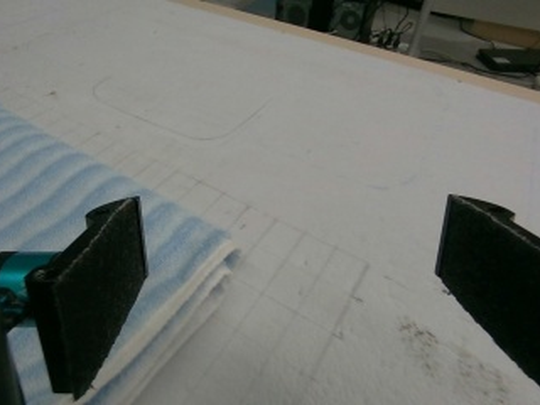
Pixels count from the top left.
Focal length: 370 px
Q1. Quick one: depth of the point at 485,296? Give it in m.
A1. 0.085m

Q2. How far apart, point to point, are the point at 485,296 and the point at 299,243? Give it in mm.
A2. 130mm

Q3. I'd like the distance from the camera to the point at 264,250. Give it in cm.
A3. 20.6cm

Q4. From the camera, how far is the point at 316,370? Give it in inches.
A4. 6.4in

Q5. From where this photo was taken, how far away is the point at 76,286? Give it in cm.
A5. 6.7cm

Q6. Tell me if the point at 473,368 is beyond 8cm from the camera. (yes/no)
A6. yes

